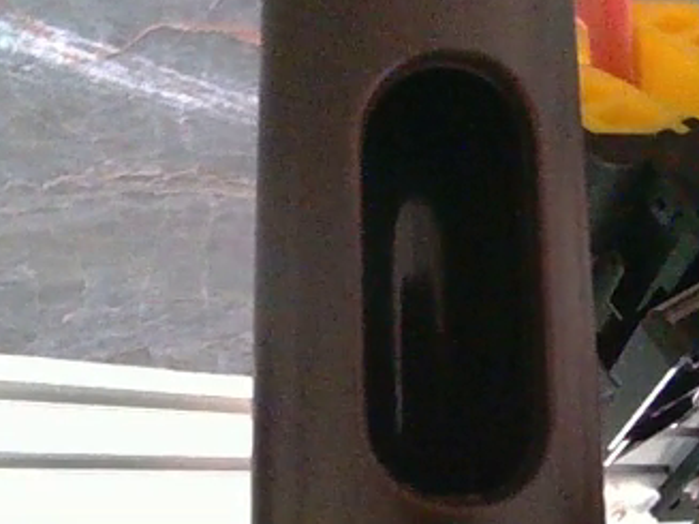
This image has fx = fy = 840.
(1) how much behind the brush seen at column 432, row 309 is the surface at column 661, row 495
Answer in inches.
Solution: 16.2
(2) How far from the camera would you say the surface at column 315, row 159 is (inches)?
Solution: 2.2
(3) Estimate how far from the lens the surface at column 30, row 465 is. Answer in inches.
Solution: 10.9
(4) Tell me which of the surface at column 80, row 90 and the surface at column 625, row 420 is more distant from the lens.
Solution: surface at column 80, row 90
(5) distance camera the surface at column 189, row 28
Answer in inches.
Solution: 8.1
